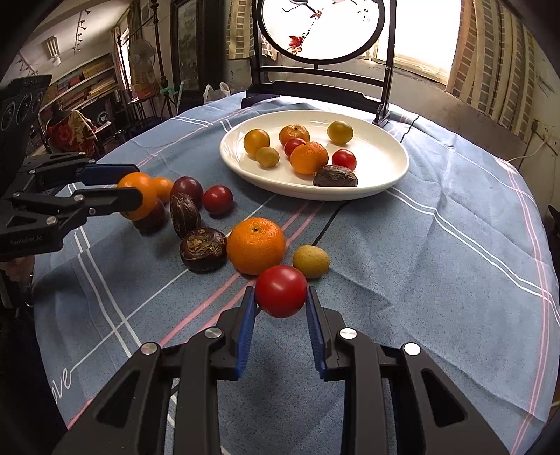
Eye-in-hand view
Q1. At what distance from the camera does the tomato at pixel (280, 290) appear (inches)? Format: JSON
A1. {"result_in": 4.3}

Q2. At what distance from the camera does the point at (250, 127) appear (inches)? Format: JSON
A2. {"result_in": 12.4}

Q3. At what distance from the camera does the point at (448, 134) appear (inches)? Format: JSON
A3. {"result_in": 15.9}

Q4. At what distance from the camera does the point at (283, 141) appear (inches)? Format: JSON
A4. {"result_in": 11.0}

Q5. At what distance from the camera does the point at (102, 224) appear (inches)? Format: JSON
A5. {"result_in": 8.2}

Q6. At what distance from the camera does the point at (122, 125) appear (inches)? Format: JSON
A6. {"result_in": 101.8}

